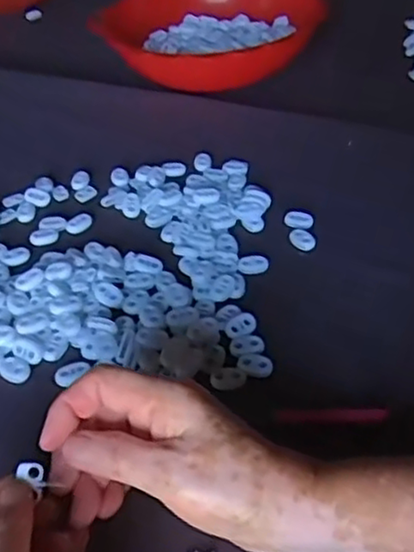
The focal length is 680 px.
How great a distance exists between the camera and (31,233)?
547mm

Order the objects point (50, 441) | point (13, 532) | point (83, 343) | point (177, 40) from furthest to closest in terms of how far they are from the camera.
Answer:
point (177, 40) → point (83, 343) → point (50, 441) → point (13, 532)

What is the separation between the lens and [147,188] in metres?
0.581

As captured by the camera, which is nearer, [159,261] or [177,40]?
[159,261]

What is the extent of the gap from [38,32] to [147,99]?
0.389m

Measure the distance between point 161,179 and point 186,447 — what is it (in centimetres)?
32.7

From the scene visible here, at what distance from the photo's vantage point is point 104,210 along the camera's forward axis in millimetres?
571

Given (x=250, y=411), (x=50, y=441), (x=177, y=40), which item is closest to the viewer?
(x=50, y=441)

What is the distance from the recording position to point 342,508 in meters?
0.308

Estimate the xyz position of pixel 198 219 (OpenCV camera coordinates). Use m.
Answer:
(-0.007, -0.045, 0.539)

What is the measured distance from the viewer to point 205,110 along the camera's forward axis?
687mm

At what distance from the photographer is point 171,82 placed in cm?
70.4

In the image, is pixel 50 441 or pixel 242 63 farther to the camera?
pixel 242 63

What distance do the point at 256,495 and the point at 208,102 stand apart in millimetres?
479

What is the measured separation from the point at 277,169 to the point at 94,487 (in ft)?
1.103

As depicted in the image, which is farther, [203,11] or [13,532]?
[203,11]

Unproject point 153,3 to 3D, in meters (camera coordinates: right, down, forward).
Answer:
(-0.066, -0.335, 0.822)

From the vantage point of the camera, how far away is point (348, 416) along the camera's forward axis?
1.295ft

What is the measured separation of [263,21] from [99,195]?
0.370 m

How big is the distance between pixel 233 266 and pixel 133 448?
20.9 cm

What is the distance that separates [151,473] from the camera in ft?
1.008

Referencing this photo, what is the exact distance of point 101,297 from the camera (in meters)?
0.484

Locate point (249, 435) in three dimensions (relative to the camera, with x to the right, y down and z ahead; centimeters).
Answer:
(2.0, 7.3, 31.8)
